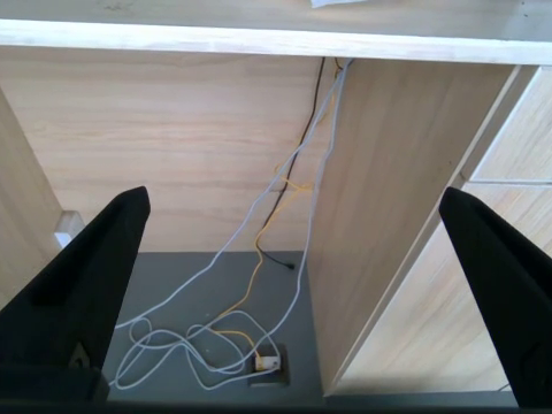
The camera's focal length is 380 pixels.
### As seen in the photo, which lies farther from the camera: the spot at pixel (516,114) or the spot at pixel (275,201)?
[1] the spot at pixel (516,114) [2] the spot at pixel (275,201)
2

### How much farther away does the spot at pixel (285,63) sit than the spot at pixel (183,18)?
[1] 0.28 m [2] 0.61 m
2

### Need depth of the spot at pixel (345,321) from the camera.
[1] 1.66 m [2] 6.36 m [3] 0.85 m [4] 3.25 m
3

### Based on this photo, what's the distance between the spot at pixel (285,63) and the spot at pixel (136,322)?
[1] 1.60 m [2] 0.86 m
2

